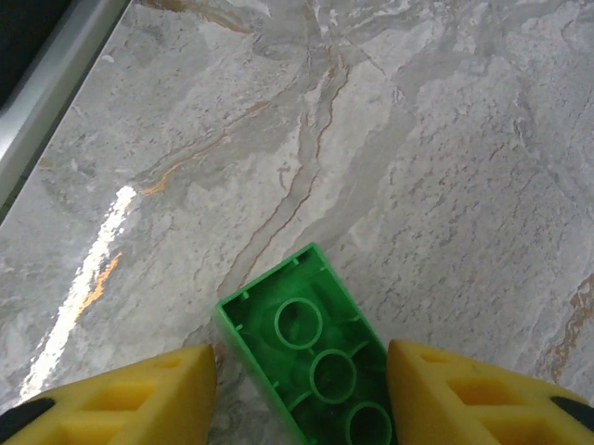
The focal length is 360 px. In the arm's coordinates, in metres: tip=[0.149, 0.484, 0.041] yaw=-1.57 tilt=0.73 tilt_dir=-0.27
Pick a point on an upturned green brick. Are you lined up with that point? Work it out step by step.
Upturned green brick: pixel (311, 356)
Going straight down, the gripper lands at: (302, 359)
Offset right in the image ≈ 0.002 m
Offset up in the image ≈ 0.001 m
Image right, in the arm's axes = (cos(yaw), sin(yaw)) = (cos(-1.57), sin(-1.57)) = (0.001, -1.000)
Image up, in the arm's axes = (-sin(yaw), cos(yaw)) = (1.000, 0.001)
Move = offset right × image right + offset up × image up = 0.002 × (0.001, -1.000) + 0.001 × (1.000, 0.001) = (0.001, -0.002) m
New position = tip + move = (0.149, 0.484) + (0.001, -0.002) = (0.150, 0.482) m
Length of the move = √(0.001² + (-0.002)²) = 0.002 m
Lined up (within 0.02 m)? 0.002 < 0.02, so yes
